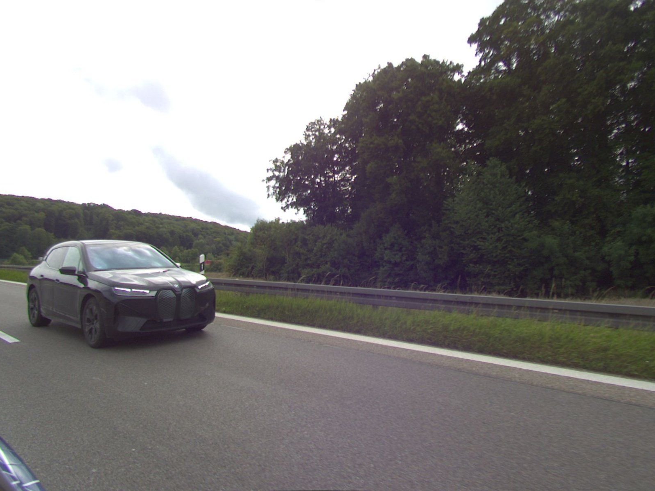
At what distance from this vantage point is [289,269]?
183 feet

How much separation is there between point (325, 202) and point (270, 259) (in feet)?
42.1

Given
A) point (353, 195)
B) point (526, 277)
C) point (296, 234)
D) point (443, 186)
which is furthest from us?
point (353, 195)

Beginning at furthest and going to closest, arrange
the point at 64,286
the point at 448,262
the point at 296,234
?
the point at 296,234, the point at 448,262, the point at 64,286

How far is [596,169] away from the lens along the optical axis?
46.8 meters

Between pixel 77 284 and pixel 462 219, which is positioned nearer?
pixel 77 284

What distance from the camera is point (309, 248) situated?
187ft

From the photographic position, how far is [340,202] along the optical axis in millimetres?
66004

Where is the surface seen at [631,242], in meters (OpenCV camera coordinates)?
(26.25, -0.23, 35.65)

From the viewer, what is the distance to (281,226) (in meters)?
55.8

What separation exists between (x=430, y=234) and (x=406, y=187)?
5.88 meters

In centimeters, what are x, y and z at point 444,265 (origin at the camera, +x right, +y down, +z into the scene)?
(1188, 200, 4172)

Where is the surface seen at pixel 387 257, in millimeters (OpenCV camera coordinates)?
(6950, 1397, 47626)

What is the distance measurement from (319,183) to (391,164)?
21.7 meters

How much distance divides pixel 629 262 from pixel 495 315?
35019 millimetres

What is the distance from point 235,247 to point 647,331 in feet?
210

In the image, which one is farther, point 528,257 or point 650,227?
point 528,257

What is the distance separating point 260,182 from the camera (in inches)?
2752

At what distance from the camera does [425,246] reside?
1825 inches

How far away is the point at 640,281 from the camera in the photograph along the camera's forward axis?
1399 inches

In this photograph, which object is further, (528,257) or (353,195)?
(353,195)

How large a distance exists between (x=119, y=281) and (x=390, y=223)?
1689 inches

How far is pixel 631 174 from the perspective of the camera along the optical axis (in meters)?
39.6
